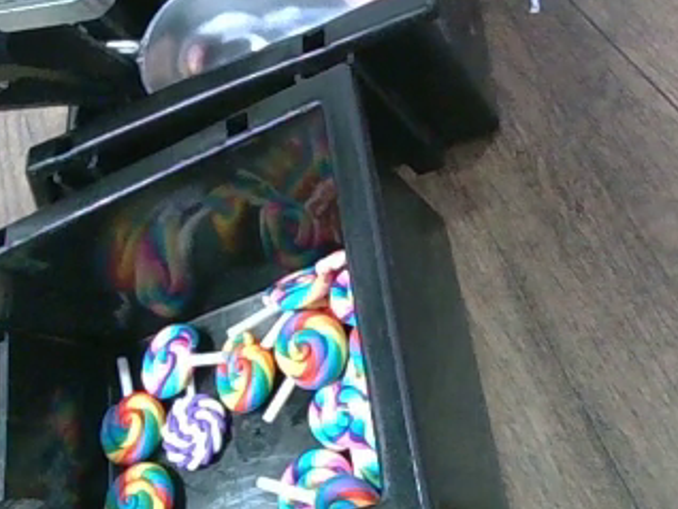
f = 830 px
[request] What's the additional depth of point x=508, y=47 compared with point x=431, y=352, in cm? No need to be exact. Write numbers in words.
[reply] Seven centimetres.
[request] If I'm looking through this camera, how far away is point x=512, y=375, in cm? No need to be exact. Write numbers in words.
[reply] Twenty-four centimetres.
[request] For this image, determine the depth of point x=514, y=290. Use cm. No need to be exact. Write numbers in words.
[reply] Twenty-five centimetres.
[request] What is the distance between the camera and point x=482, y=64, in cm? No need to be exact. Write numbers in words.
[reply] Twenty-seven centimetres.
